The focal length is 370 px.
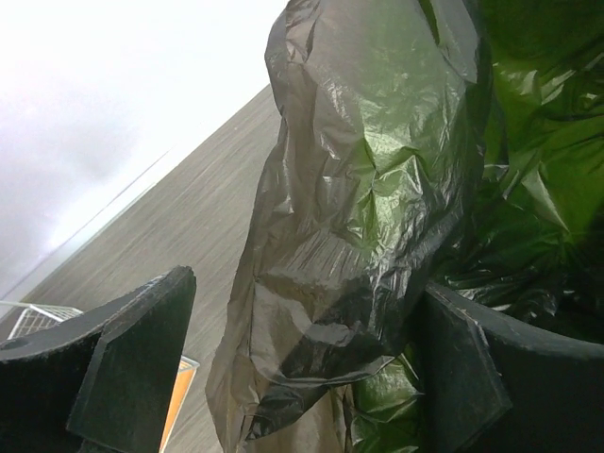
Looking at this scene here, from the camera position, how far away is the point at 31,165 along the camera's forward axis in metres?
0.420

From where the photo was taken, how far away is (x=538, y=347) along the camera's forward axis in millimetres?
67

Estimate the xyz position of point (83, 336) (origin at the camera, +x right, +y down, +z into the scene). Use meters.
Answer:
(-0.046, 0.023, 0.077)

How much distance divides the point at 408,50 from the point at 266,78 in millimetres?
499

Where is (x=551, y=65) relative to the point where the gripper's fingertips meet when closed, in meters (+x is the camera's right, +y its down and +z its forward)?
(0.175, -0.131, 0.104)

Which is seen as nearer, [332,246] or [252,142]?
[332,246]

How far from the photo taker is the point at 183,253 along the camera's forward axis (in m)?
0.518

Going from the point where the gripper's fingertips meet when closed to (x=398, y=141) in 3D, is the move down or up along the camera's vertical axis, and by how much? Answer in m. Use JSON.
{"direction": "up", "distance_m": 0.046}

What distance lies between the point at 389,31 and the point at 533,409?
11.8cm

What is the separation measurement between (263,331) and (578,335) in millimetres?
282

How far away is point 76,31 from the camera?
14.00 inches

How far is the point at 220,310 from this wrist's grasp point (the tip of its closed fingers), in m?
0.374

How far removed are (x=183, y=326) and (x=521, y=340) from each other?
108mm

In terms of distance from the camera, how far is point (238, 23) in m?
0.496

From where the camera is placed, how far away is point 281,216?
12.5 centimetres

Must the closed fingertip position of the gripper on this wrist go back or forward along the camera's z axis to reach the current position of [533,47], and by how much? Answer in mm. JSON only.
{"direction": "forward", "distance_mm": 91}

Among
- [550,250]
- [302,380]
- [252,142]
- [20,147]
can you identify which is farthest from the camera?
[252,142]

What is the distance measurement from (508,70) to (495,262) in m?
0.160

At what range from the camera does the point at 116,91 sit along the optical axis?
0.434 m

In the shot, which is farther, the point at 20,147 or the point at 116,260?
the point at 116,260

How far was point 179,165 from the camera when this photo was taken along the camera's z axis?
553 millimetres

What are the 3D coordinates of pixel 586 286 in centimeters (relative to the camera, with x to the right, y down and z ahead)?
(23.3, 4.8, 30.2)

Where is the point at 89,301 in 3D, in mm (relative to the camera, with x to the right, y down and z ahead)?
(-296, 101, 508)

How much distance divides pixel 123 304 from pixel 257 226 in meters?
0.050

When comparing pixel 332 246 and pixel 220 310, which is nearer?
pixel 332 246

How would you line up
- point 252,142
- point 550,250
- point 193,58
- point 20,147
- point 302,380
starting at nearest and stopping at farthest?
point 302,380 < point 550,250 < point 20,147 < point 193,58 < point 252,142

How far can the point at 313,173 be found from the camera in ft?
0.395
